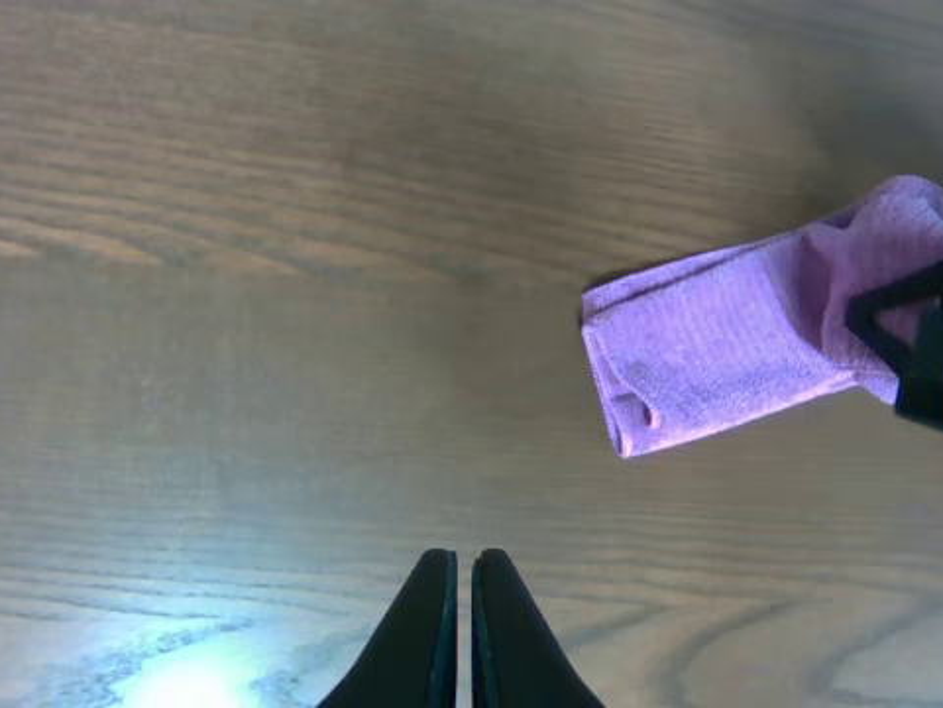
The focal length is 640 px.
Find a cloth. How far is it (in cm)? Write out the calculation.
Pixel: (720, 341)
Edge pixels: (755, 241), (812, 398)
Apparent size = √((812 - 755)² + (398 - 241)²) = 167 px
Physical size ≈ 10.3 cm
Distance from the camera = focal length · physical size / apparent size = 640 · 10.3 / 167 = 39.5 cm
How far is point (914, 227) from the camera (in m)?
0.29
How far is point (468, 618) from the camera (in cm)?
33.9
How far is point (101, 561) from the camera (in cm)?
31.3
